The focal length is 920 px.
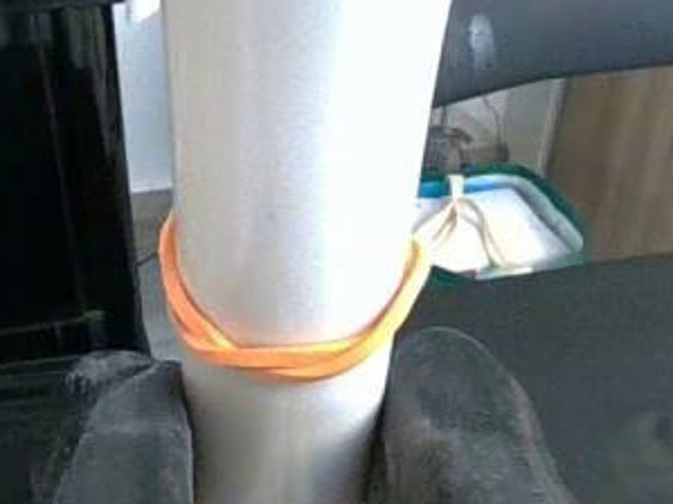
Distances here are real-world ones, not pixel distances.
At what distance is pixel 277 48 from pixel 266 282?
0.02 metres

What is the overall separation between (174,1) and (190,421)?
4.1cm

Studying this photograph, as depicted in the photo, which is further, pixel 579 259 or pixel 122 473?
pixel 579 259

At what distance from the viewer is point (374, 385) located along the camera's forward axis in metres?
0.08

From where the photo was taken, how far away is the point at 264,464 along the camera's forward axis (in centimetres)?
8.7

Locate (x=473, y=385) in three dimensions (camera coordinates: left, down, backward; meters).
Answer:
(-0.012, 0.012, -0.084)

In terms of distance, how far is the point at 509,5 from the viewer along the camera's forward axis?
643mm

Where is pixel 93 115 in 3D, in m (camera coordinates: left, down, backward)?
(0.235, -0.132, -0.882)

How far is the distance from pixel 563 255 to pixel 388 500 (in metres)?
1.08

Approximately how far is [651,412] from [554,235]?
0.54m

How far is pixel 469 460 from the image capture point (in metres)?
0.07

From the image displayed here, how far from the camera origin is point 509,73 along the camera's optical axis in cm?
65.1

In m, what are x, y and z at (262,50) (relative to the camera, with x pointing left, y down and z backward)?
(0.005, -0.014, -0.066)

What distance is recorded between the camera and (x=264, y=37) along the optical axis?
0.214 ft

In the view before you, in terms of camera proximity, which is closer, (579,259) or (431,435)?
(431,435)

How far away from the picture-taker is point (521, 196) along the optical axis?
3.993 feet

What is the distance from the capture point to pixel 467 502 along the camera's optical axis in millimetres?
68

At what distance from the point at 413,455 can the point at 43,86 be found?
2.830 feet

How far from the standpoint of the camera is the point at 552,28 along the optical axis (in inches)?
25.85
